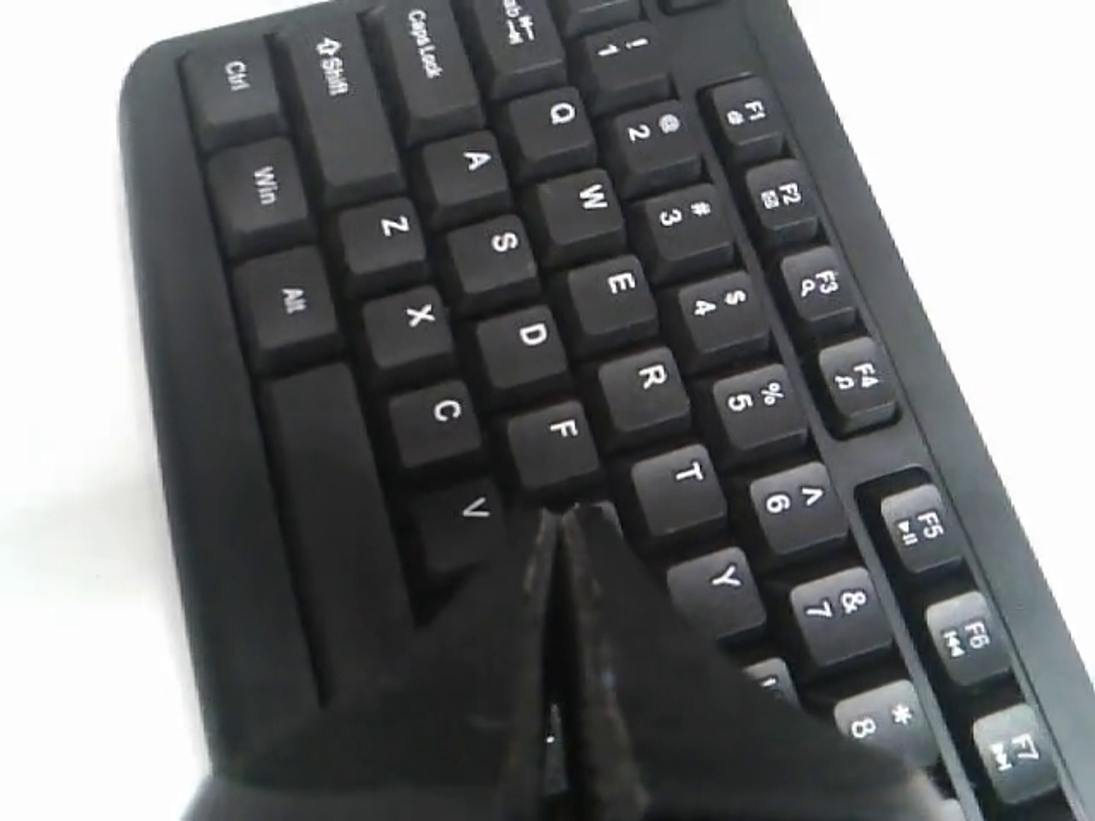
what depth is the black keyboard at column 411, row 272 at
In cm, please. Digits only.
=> 16.1
